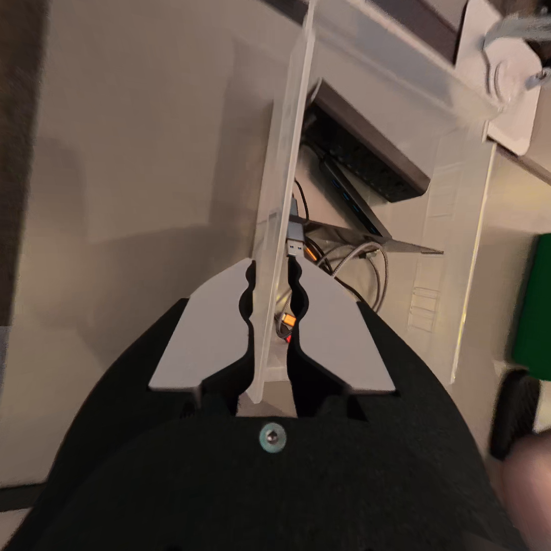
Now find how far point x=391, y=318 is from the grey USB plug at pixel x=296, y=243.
21.8 cm
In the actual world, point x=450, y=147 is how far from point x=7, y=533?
55.6 cm
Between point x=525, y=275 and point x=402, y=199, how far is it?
39.9 cm
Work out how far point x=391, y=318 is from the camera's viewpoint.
30.8 cm
